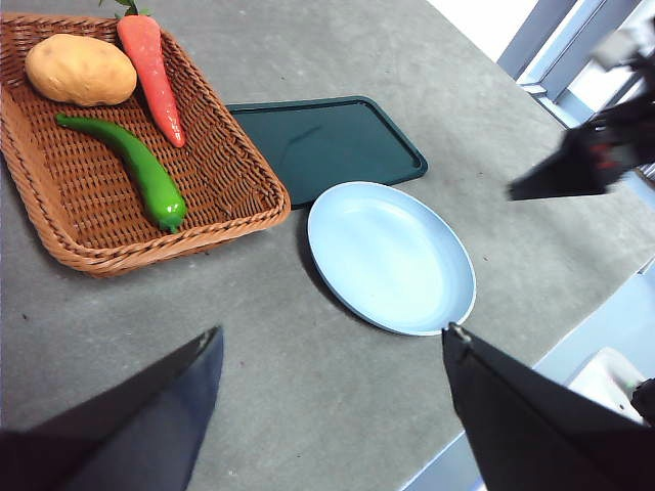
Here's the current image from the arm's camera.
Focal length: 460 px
| distance camera to point (637, 458) | 6.1cm |
| distance camera to point (231, 474) | 32.2cm |
| distance camera to point (43, 44) | 41.3cm |
| distance camera to point (598, 394) | 52.0cm |
| distance camera to point (614, 274) | 69.5cm |
| distance camera to point (460, 292) | 51.7cm |
| point (43, 44) ↔ point (598, 394) distance | 65.9cm |
| point (151, 227) distance from viewpoint | 40.5cm |
